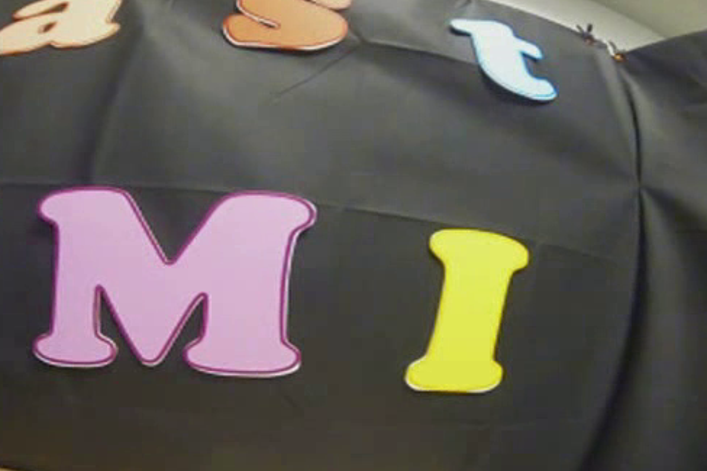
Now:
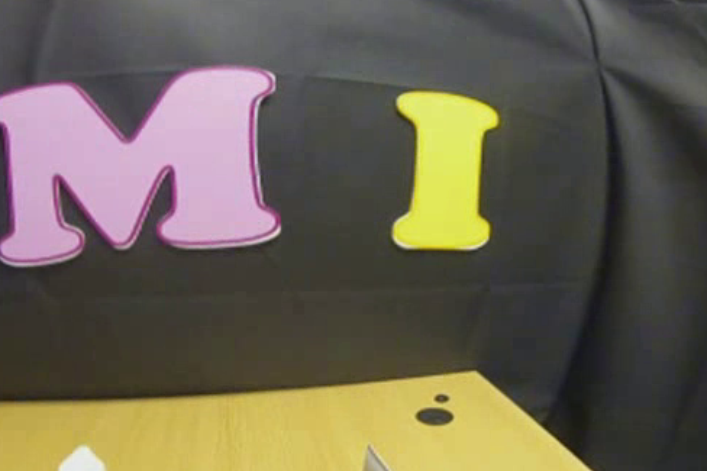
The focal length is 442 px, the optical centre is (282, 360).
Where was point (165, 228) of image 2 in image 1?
[192, 352]
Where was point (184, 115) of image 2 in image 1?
[225, 242]
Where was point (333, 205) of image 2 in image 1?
[354, 343]
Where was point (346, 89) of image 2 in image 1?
[384, 223]
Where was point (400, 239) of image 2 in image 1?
[412, 382]
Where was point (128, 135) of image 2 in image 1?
[170, 256]
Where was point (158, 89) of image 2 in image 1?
[204, 210]
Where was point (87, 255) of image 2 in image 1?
[117, 366]
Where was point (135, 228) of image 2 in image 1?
[164, 348]
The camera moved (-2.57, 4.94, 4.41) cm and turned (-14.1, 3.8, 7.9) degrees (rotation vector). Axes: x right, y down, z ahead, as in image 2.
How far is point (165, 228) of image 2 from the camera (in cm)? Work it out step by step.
Match in image 1: (192, 352)
Lens distortion: too large to triangulate
Estimated depth ~ 54.7 cm
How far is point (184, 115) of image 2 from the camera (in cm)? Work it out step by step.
Match in image 1: (225, 242)
Lens distortion: too large to triangulate
Estimated depth ~ 46.4 cm
